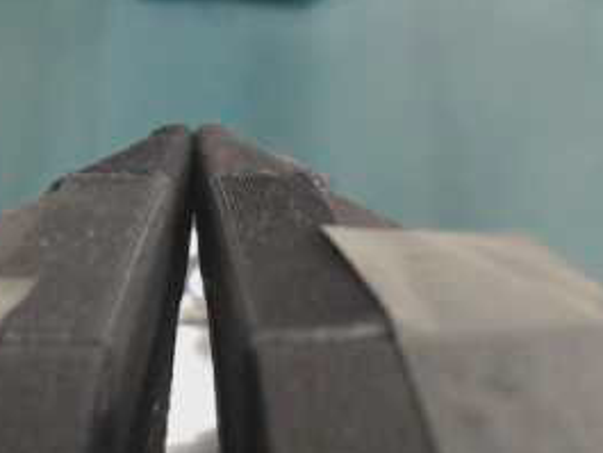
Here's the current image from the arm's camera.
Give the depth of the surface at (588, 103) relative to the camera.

It's roughly 62.6 centimetres from the lens.

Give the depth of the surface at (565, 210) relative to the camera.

It's roughly 56.2 centimetres from the lens.

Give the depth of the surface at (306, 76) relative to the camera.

It's roughly 63.4 centimetres from the lens.

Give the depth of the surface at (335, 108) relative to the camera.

It's roughly 61.4 centimetres from the lens.

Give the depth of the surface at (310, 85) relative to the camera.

It's roughly 62.7 centimetres from the lens.

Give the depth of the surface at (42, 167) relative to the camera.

It's roughly 57.0 centimetres from the lens.

